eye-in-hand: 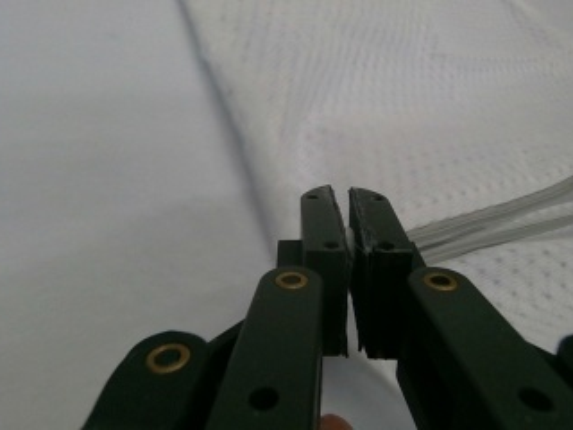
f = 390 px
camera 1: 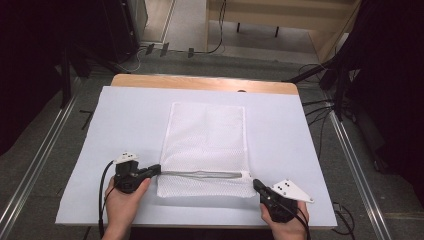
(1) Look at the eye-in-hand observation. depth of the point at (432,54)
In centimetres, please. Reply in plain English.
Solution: The picture puts the point at (432,54) at a depth of 23.1 cm.
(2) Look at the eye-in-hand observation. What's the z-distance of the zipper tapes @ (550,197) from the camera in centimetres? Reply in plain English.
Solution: The zipper tapes @ (550,197) sit 20.8 cm from the camera.
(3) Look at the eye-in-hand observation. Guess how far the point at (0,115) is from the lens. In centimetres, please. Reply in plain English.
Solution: Measured from the camera, the point at (0,115) is 12.4 cm away.
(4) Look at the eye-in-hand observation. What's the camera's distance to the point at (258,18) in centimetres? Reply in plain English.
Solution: The point at (258,18) is at a depth of 18.5 cm.
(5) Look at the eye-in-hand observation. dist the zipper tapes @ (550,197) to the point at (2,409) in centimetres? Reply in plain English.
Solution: distance from the zipper tapes @ (550,197) to the point at (2,409) is roughly 24.8 cm
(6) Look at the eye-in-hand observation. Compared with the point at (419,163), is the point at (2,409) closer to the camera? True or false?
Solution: True.
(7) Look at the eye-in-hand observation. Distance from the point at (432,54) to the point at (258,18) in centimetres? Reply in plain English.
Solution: Going straight from the point at (258,18) to the point at (432,54) covers 11.2 cm.
